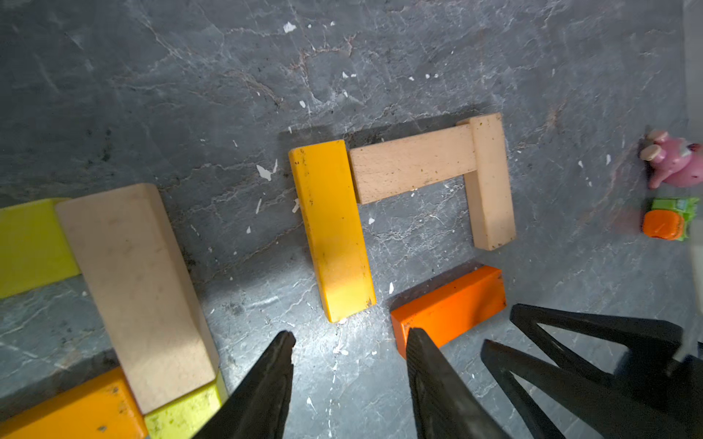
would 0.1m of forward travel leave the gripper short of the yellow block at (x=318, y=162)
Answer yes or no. No.
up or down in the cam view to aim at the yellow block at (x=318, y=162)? up
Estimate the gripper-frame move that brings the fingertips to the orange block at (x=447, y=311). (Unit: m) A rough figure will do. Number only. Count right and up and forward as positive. 0.06, -0.04, 0.05
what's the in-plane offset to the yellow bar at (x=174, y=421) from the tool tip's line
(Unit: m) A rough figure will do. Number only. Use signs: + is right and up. -0.08, -0.04
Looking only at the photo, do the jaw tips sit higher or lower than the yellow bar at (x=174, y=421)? Higher.
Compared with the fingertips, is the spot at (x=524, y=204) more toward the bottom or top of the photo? Top.
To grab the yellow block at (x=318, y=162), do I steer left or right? left
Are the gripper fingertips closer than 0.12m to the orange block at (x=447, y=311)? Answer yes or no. Yes.
